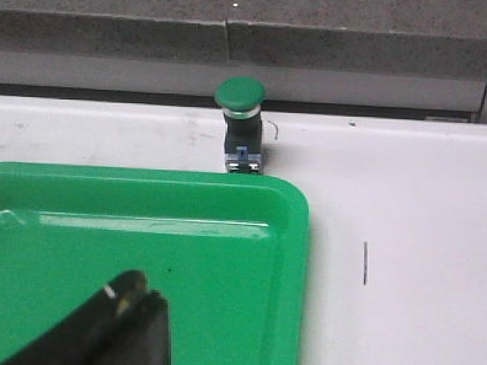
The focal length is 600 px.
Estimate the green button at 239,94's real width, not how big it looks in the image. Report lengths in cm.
It measures about 3.7 centimetres.
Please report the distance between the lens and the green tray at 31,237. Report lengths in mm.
439 millimetres or so.
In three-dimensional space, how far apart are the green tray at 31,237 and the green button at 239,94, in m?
Somewhere around 0.181 metres.
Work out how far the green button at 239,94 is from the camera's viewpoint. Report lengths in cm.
45.5 centimetres.
